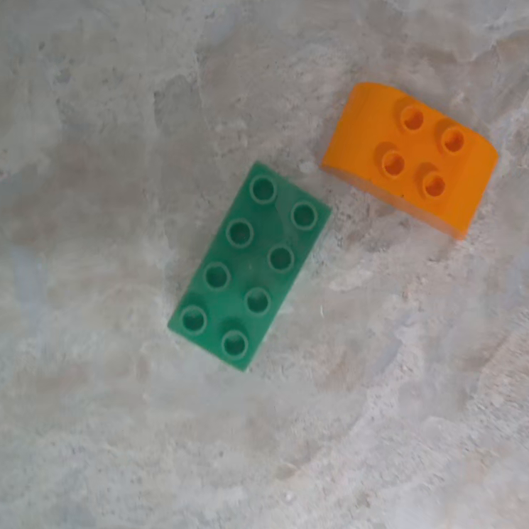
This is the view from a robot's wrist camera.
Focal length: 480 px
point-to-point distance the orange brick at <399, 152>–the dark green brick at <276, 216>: 4.8 centimeters.
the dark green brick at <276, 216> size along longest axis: 6.1 centimeters.
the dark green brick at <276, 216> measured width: 3.0 centimeters.
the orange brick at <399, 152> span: 5.8 centimeters.
